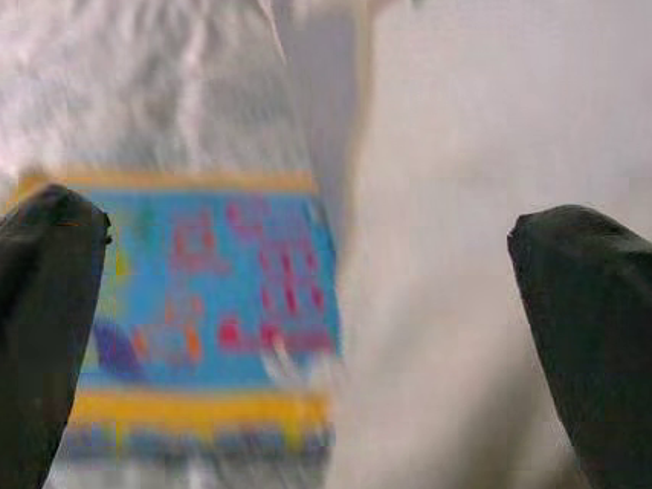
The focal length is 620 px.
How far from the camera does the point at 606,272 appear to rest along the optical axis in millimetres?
80

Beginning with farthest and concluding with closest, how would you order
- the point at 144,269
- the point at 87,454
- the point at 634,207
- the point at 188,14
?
the point at 188,14 → the point at 144,269 → the point at 87,454 → the point at 634,207

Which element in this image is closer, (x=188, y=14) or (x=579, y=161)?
(x=579, y=161)

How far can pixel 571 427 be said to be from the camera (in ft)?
0.30

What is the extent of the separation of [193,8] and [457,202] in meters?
0.54

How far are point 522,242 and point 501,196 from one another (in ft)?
0.18

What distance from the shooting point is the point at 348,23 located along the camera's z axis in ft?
0.82

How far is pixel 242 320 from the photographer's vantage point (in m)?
0.27

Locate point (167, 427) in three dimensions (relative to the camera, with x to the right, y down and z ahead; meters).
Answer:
(-0.057, 0.065, 0.221)

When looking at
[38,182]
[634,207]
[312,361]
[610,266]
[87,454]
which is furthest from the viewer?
[38,182]

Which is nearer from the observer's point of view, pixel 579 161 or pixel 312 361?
pixel 579 161

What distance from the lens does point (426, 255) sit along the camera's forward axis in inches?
6.38

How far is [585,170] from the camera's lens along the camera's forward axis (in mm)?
149

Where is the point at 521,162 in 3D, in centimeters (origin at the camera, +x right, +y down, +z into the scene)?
(4.8, -2.0, 15.8)

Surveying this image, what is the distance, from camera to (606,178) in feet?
0.48

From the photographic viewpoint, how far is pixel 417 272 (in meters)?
0.16

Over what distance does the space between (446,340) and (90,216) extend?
0.09 meters

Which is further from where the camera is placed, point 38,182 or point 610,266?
point 38,182

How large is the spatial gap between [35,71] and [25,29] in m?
0.11

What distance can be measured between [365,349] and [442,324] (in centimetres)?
2.1

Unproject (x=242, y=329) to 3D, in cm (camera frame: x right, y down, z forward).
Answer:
(-3.5, 3.5, 26.0)

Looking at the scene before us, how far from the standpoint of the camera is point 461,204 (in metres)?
0.16

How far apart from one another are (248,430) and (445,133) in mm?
123
